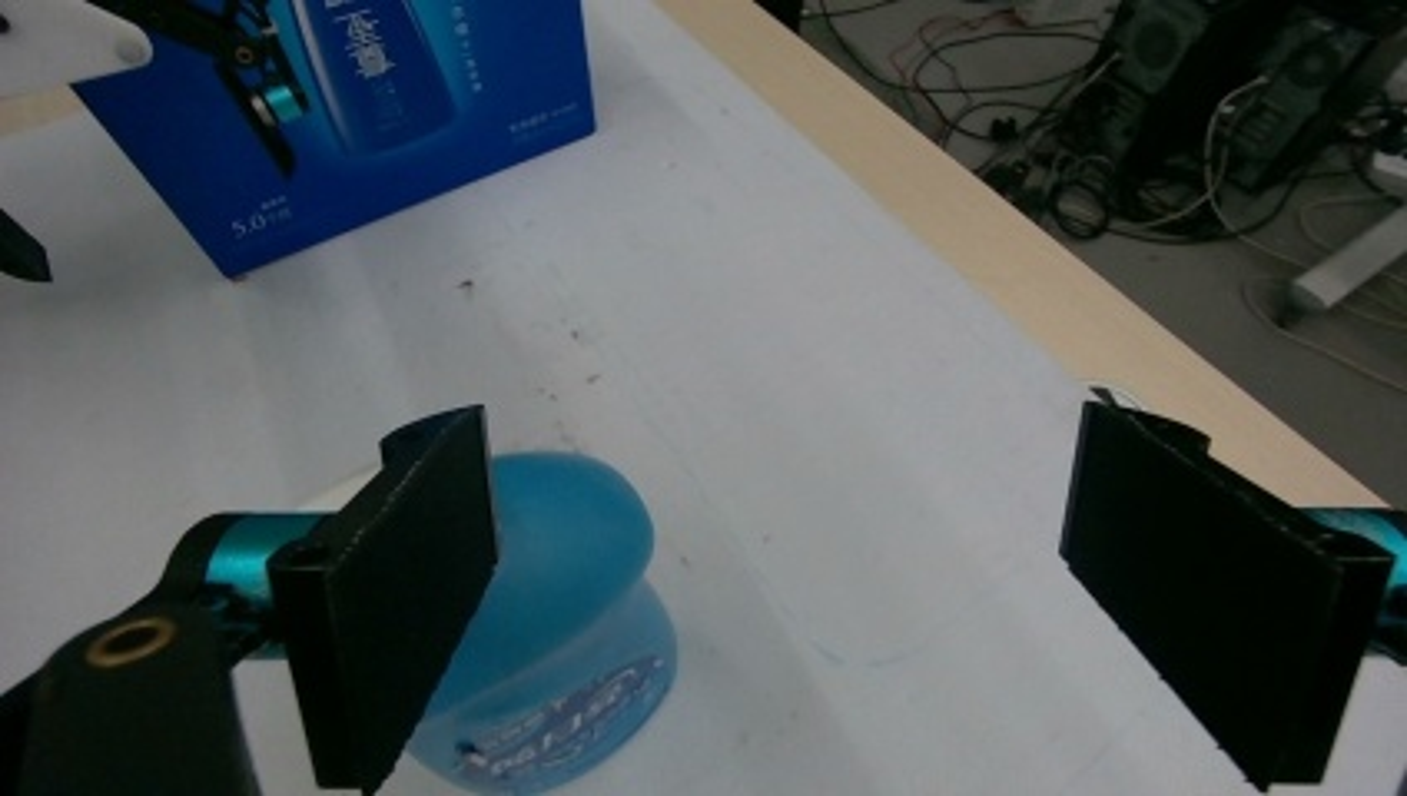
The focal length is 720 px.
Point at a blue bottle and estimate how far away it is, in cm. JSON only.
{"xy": [559, 674], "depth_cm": 18.1}
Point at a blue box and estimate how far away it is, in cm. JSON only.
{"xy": [452, 94], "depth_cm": 40.9}
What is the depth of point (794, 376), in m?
0.380
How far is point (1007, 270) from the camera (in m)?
0.444
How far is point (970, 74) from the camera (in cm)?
159.7
